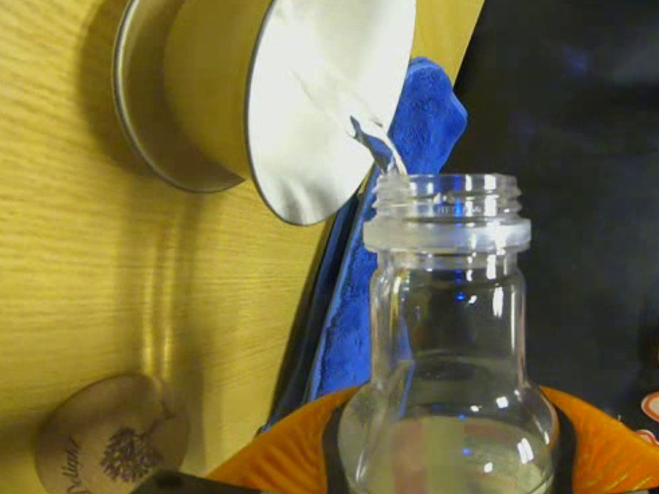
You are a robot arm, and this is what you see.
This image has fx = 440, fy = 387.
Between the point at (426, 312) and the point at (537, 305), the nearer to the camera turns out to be the point at (426, 312).
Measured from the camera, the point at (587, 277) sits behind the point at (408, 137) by 88 mm.
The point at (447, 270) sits 88 mm from the camera.
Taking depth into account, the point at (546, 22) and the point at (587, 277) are 378 mm apart.
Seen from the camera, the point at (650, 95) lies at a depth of 381 mm.
